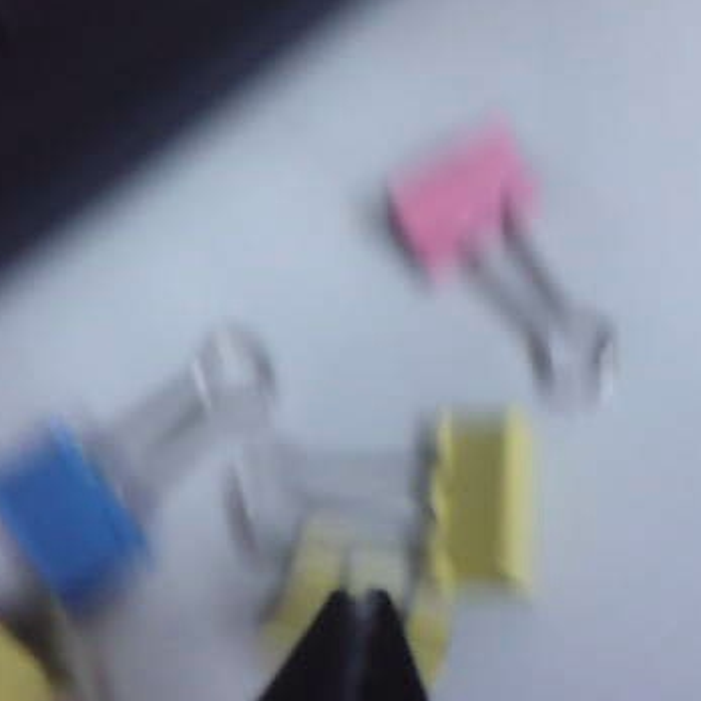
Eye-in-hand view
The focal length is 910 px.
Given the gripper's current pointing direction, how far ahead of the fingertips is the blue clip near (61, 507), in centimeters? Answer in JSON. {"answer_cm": 4.4}
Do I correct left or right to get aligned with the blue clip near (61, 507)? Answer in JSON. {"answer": "left"}
